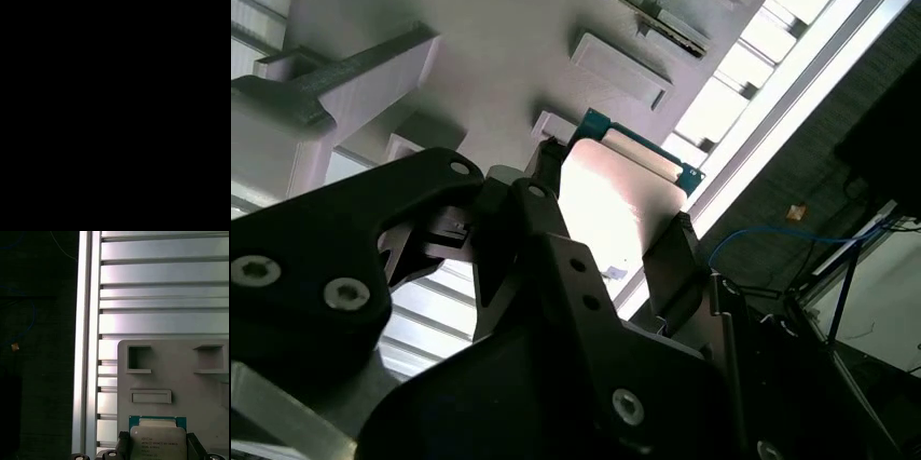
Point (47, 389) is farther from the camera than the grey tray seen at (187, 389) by 0.89 m.
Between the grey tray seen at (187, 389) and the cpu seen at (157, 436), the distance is 0.16 m.
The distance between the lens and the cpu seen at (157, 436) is 0.12 m.
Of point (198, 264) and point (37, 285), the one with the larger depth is point (37, 285).
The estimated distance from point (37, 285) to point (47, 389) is 0.66 m.
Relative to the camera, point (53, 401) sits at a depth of 1.13 m.
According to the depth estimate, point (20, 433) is 1.14 m from the camera.
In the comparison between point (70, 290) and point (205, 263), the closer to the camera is point (205, 263).
